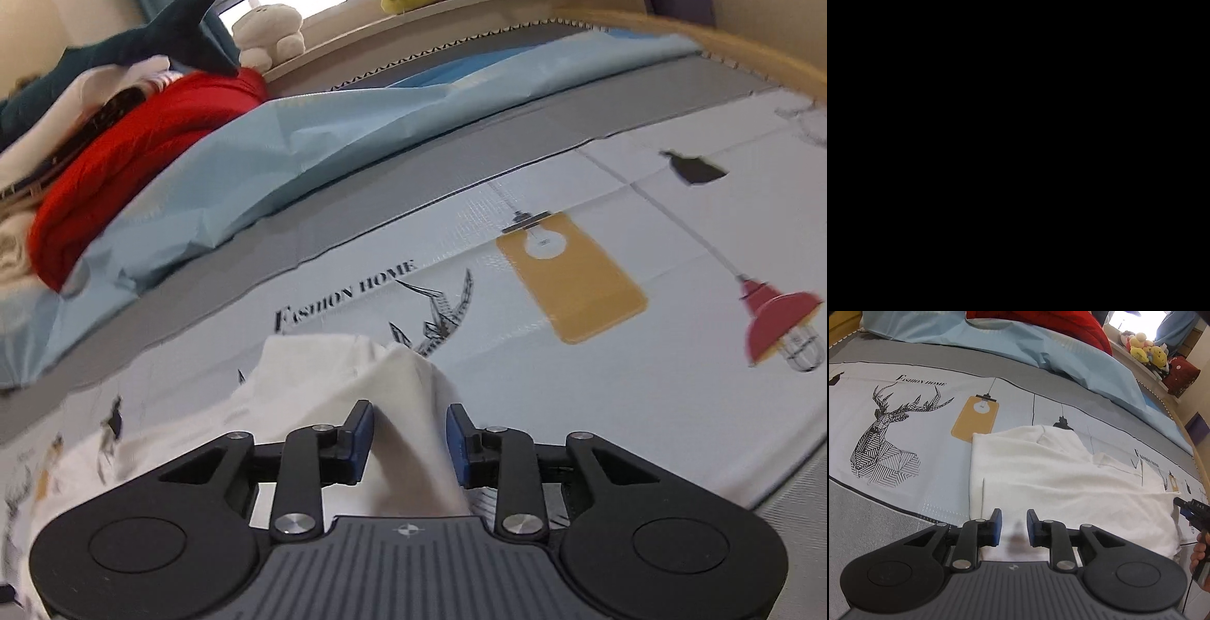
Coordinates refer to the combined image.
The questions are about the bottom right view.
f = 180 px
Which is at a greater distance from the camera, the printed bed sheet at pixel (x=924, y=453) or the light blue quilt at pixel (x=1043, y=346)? The light blue quilt is the more distant one.
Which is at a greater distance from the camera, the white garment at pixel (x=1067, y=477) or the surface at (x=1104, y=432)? The surface at (x=1104, y=432) is the more distant one.
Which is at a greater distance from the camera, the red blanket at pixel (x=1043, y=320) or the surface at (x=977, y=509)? The red blanket at pixel (x=1043, y=320) is the more distant one.
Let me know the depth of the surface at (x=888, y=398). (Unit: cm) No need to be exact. It's about 26 centimetres away.
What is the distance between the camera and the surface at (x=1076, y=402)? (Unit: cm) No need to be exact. It's about 42 centimetres away.
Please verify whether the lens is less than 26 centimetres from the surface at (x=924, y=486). Yes.
